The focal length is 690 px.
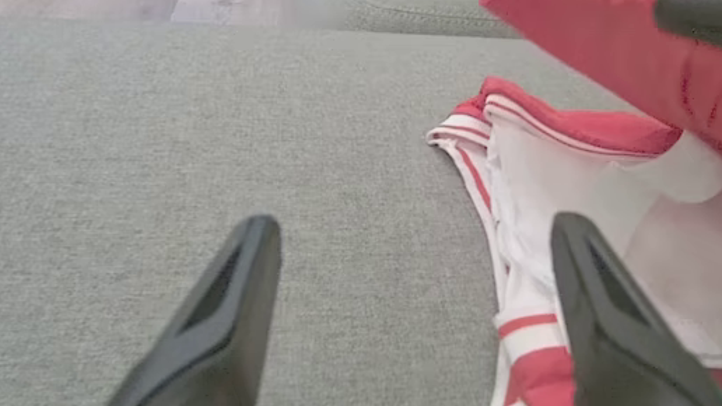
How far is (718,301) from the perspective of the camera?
0.211m

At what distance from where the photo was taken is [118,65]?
35.6 centimetres

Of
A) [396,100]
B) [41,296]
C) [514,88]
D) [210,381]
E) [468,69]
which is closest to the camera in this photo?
[210,381]

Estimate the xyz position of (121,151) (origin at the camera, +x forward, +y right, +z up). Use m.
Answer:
(0.280, -0.096, 0.021)

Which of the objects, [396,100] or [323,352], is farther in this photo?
[396,100]

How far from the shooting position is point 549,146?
0.862ft

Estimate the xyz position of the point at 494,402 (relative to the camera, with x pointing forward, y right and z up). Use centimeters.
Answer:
(19.3, 3.8, -5.6)

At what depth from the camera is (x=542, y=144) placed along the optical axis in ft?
0.868

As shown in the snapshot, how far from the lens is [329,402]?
0.631ft

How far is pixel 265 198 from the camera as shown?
26.2 centimetres

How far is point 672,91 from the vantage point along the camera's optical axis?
0.194 meters

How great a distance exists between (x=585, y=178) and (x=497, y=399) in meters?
0.098

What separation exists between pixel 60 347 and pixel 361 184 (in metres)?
0.122

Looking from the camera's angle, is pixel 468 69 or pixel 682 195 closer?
pixel 682 195

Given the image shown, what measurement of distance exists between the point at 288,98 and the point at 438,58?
0.114 meters

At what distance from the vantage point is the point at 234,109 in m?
0.317

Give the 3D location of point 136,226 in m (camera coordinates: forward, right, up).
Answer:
(0.244, -0.078, -0.008)

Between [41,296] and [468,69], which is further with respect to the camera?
[468,69]

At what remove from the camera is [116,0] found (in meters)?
1.480

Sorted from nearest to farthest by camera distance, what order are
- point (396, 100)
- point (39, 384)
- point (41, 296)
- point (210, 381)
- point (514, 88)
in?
point (210, 381) < point (39, 384) < point (41, 296) < point (514, 88) < point (396, 100)

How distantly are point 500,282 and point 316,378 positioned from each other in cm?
7.2

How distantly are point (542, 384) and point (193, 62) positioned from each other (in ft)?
0.844

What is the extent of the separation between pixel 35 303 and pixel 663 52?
0.200 m
